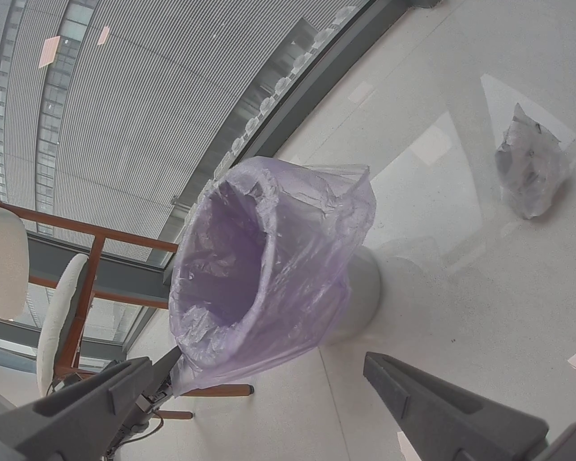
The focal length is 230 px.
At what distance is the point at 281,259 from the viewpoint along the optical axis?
0.511 feet

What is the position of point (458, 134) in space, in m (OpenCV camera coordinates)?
(0.265, -0.149, 0.302)

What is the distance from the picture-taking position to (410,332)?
11.12 inches

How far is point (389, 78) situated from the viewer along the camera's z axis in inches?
16.88

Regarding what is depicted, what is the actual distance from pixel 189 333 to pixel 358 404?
273 millimetres

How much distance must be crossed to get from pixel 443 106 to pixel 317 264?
14.87 inches

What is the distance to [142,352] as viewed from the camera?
123.1cm

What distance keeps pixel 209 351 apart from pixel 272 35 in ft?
2.309

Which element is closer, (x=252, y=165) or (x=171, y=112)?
(x=252, y=165)

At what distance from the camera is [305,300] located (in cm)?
15.5

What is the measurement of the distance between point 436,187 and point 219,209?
0.315 metres

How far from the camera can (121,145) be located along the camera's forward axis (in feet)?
1.989

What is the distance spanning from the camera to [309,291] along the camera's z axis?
15.6 cm

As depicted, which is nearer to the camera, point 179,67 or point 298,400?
point 298,400

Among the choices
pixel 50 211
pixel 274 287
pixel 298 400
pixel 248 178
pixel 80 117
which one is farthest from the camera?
pixel 50 211

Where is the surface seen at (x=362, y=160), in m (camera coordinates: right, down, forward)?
(0.145, -0.134, 0.431)

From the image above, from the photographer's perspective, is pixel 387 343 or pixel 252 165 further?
pixel 387 343

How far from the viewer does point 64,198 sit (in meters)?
0.646

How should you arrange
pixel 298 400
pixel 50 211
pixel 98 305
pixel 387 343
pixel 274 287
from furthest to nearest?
pixel 98 305 > pixel 50 211 > pixel 298 400 > pixel 387 343 > pixel 274 287

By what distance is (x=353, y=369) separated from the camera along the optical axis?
0.319 metres

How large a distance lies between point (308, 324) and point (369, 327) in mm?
216

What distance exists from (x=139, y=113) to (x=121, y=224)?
0.496 meters

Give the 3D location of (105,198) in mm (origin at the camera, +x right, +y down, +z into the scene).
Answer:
(-688, -136, 712)
